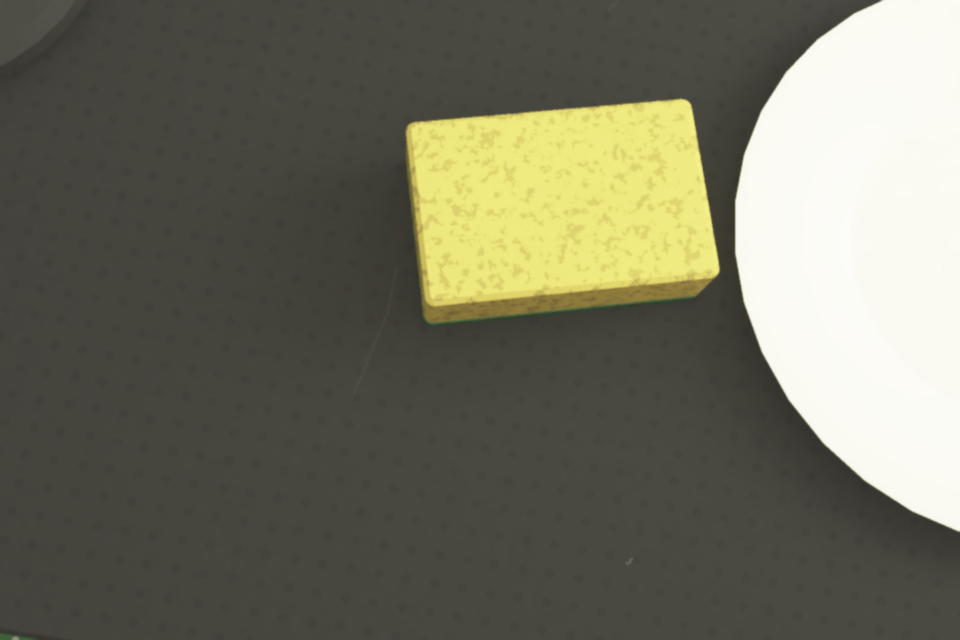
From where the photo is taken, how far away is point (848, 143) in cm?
47.3

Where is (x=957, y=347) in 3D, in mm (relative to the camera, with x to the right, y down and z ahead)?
(192, 11, 460)

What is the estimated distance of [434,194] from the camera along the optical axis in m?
0.43

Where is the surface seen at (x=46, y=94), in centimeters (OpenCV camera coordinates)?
(-17.6, -9.1, 46.4)

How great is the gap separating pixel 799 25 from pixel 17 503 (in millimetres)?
372

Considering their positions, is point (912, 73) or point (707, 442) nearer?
point (707, 442)

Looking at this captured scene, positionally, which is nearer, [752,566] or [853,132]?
[752,566]

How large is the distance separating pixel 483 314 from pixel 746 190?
11.8 centimetres

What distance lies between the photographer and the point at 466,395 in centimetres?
44.7

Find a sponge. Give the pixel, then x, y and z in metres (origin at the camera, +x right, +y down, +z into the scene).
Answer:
[558,212], at (0.029, -0.040, 0.427)

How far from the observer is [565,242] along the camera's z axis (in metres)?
0.42

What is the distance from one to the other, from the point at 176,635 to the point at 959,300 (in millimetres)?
333

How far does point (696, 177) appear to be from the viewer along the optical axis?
0.43 metres

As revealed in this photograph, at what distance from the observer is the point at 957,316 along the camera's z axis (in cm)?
46.3

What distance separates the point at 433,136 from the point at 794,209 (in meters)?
0.15

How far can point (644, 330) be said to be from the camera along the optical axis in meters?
0.46

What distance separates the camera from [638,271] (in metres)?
0.42
